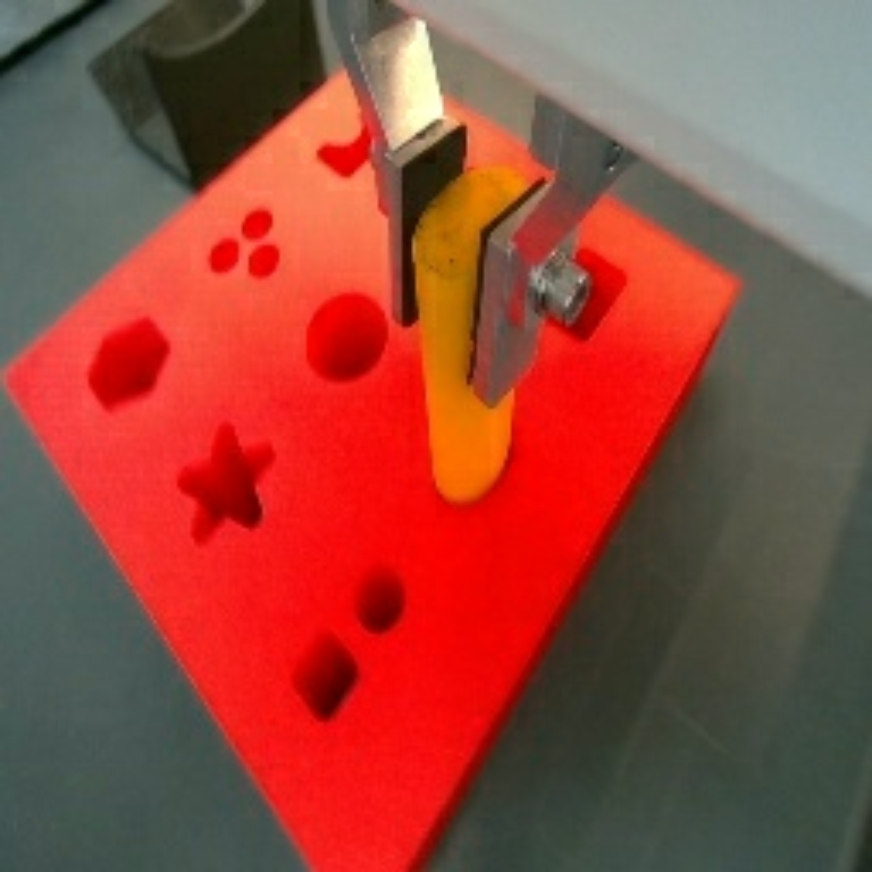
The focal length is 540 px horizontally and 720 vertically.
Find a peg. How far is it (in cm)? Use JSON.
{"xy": [464, 369], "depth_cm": 14.5}
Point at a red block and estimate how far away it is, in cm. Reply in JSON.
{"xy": [206, 631], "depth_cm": 17.5}
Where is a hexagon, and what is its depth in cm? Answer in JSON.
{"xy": [131, 359], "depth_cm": 23.8}
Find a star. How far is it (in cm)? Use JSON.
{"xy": [226, 478], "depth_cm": 21.0}
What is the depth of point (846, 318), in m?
0.267
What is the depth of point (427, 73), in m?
0.127
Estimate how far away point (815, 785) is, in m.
0.187
